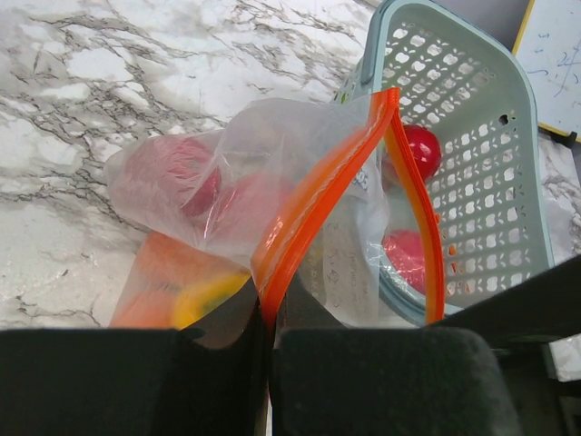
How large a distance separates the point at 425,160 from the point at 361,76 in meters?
0.168

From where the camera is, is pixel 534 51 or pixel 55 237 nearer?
pixel 55 237

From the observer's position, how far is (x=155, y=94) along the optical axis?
1.223ft

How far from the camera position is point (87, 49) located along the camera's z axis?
35.6 centimetres

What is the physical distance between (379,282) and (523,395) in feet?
0.304

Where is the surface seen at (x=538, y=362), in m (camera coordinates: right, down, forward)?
(0.099, 0.056, 0.142)

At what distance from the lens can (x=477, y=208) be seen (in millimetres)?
376

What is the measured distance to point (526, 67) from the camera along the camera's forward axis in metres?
0.592

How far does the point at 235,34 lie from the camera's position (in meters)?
0.439

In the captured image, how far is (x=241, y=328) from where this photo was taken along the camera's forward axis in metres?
0.077

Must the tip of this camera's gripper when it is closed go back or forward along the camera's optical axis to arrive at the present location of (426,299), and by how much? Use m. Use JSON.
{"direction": "forward", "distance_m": 0.066}

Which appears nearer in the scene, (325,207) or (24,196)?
(325,207)

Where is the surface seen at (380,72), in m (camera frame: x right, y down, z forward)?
(0.068, -0.117, 0.275)

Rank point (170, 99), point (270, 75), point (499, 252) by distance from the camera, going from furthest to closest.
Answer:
point (270, 75), point (170, 99), point (499, 252)

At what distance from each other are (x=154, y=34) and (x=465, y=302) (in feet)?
1.434

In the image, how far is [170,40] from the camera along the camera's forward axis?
398 millimetres

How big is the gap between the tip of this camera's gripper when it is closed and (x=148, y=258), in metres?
0.203

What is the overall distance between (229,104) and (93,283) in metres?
0.237

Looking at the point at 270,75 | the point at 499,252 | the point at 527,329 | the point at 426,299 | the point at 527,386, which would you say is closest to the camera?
the point at 527,329

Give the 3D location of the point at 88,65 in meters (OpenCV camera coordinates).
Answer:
(-0.205, -0.157, 0.351)

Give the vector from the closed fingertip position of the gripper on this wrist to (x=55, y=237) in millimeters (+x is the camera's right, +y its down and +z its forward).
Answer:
(-195, -6, 150)

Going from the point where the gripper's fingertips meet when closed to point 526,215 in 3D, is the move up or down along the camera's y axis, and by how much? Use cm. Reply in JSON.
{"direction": "up", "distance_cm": 2.5}

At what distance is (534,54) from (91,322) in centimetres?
74.0

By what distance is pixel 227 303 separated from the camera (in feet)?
0.311

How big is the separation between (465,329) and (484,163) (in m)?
0.296

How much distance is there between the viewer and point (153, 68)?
0.380 meters
